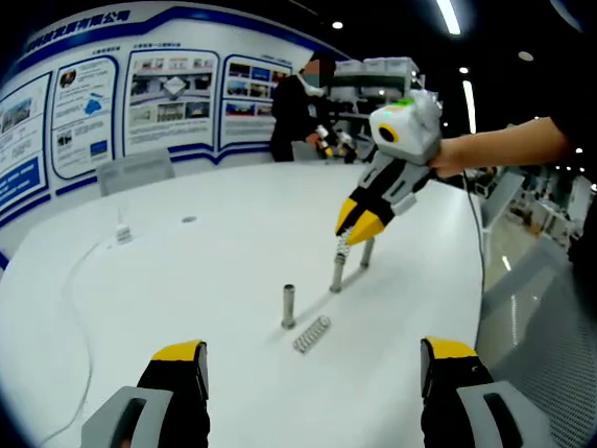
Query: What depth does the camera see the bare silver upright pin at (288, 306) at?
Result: 0.220m or so.
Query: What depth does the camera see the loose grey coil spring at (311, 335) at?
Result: 0.224m or so.
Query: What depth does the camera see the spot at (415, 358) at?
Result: 0.188m or so.
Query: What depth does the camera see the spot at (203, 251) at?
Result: 0.375m or so.
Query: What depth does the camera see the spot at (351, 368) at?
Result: 0.186m or so.
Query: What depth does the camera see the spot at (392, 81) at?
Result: 2.076m or so.
